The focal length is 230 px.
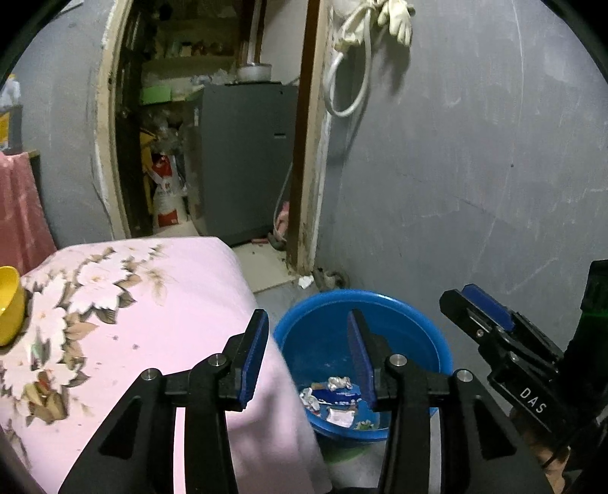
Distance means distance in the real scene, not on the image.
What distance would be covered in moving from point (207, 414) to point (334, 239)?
3.243 ft

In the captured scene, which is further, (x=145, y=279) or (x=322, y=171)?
(x=322, y=171)

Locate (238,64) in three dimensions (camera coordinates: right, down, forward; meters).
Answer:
(-0.519, -1.502, 1.309)

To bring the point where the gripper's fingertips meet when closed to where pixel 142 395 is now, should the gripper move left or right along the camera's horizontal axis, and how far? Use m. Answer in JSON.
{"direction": "left", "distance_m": 0.053}

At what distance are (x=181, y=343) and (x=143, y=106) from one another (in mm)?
1727

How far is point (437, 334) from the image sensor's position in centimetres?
31.5

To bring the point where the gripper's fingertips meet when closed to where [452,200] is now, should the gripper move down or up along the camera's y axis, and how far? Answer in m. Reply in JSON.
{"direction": "up", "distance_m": 0.186}

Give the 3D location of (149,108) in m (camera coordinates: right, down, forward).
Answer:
(-1.075, -1.024, 1.100)

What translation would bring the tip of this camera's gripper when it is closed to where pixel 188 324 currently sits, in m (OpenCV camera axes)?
(-0.111, 0.031, 0.065)

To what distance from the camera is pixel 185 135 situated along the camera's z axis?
1.076 metres

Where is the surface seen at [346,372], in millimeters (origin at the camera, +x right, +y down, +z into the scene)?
(96, 271, 491)

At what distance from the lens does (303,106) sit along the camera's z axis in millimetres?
742

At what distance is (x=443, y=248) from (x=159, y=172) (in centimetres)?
154.6

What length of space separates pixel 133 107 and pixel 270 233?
1172mm

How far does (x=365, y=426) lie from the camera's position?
0.402 meters

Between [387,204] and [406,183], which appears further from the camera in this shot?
[387,204]

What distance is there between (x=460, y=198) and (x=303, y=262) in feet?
2.330

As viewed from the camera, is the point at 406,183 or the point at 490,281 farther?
the point at 406,183

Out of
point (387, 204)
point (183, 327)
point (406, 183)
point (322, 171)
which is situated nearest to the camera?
point (183, 327)

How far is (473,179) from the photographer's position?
1.516 feet

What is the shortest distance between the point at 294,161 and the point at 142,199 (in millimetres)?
1014

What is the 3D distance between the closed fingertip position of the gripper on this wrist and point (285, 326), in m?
0.217

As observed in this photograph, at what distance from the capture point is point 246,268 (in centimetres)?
111.2

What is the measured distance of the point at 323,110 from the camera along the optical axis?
0.701 metres

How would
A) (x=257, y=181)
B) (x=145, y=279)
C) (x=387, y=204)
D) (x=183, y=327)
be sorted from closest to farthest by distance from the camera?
1. (x=183, y=327)
2. (x=145, y=279)
3. (x=387, y=204)
4. (x=257, y=181)

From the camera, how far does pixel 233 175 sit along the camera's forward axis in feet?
3.312

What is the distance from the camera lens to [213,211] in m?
1.055
